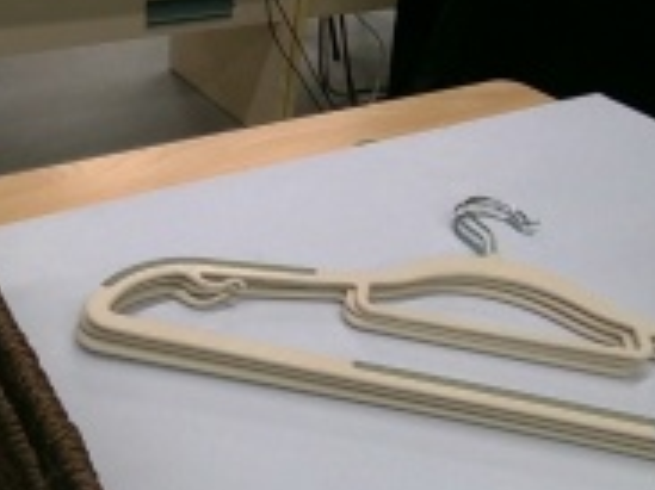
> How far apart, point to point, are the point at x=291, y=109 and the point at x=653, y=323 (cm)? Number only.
154.6
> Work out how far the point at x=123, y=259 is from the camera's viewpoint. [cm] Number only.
44.3
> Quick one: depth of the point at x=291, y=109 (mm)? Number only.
1936
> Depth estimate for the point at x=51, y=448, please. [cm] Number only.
17.2
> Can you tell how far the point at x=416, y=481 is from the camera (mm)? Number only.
339
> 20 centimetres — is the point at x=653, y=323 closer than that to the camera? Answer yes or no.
no
